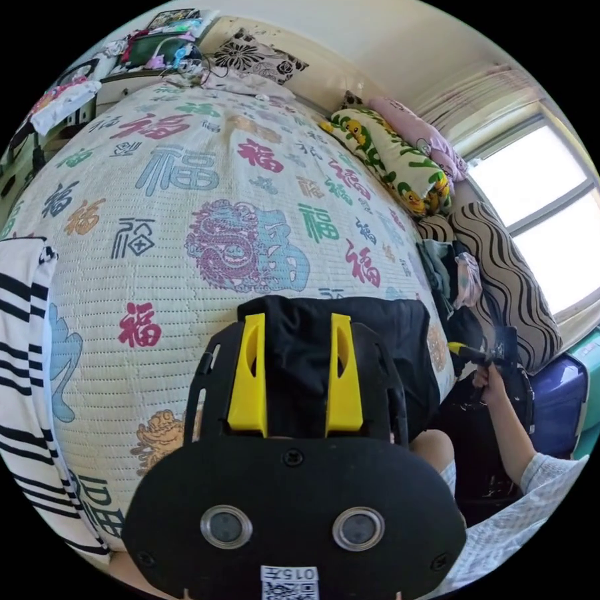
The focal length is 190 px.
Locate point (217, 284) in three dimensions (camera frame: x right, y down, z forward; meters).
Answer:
(-0.104, -0.021, 0.223)

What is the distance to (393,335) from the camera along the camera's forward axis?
1.080 ft

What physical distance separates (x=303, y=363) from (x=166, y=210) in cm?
28.7

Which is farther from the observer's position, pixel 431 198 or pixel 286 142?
pixel 431 198

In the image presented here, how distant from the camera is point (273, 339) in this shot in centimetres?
20.5

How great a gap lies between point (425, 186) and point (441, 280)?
1.748ft

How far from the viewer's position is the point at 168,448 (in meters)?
0.12

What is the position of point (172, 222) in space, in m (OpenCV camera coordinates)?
(-0.176, -0.110, 0.212)

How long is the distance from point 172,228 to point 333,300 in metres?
0.26

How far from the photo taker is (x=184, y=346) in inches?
7.01

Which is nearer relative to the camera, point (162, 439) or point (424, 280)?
point (162, 439)

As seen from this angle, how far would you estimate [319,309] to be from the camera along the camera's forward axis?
25.4 centimetres

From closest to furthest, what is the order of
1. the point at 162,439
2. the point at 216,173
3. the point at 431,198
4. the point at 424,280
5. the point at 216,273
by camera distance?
1. the point at 162,439
2. the point at 216,273
3. the point at 216,173
4. the point at 424,280
5. the point at 431,198

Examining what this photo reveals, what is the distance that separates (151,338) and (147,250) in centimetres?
10.9

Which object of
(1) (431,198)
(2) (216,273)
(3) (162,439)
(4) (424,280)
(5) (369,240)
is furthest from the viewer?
(1) (431,198)

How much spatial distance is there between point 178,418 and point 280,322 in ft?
0.52

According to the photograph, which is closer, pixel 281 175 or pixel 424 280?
pixel 281 175

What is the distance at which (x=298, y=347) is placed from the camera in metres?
0.22

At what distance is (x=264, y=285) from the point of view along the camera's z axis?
0.26 meters

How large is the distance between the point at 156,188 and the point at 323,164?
0.54 metres

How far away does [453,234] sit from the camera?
0.88 m

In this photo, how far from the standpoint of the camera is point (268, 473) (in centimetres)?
3.8

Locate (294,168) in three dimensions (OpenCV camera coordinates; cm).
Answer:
(-1.3, -35.1, 43.5)
